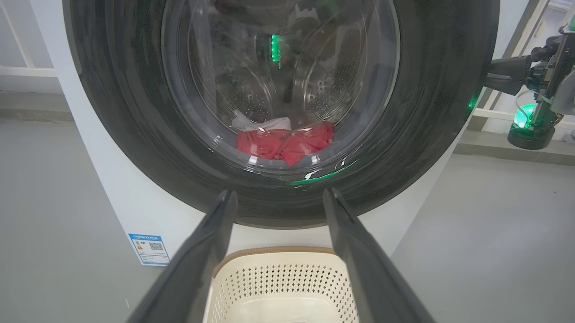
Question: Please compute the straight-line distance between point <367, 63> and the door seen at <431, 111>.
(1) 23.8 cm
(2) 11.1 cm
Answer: 2

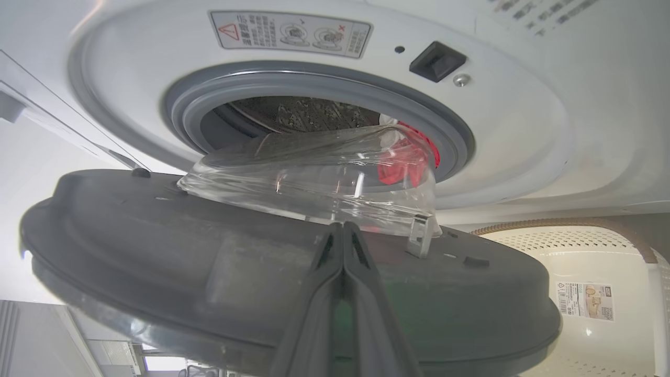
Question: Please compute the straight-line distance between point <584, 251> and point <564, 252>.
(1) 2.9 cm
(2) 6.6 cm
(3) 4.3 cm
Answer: 3

